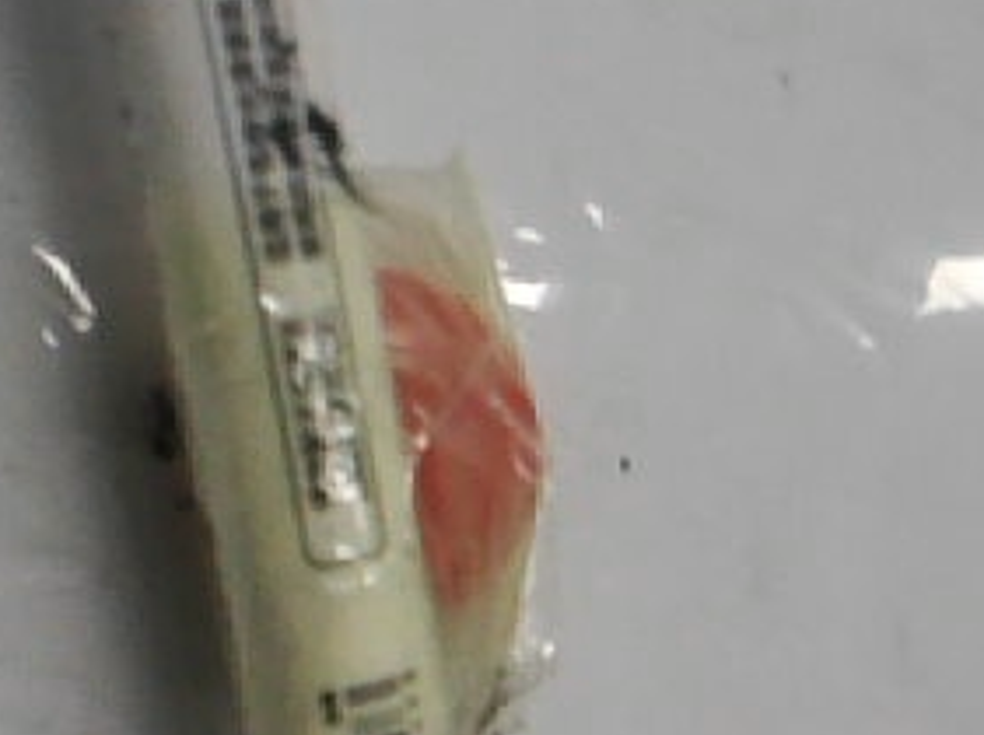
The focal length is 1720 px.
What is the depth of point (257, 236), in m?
0.116
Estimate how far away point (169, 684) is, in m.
0.144
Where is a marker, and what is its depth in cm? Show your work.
Pixel: (295, 449)
Edges: (227, 619), (426, 581)
Span in pixels = √((426 − 227)² + (619 − 581)²) = 203 px
Actual span ≈ 1.5 cm
Depth = focal length × actual span ÷ span in pixels = 1720 × 1.5 ÷ 203 = 12.7 cm
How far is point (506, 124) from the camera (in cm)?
14.6
